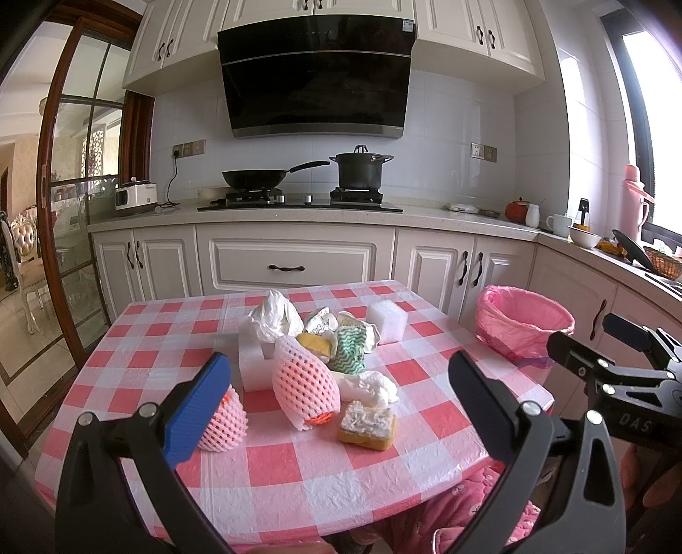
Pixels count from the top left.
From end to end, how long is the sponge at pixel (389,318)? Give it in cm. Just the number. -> 8.3
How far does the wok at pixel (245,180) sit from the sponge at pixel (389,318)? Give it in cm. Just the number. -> 87.6
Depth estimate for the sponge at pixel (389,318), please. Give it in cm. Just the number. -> 45.2
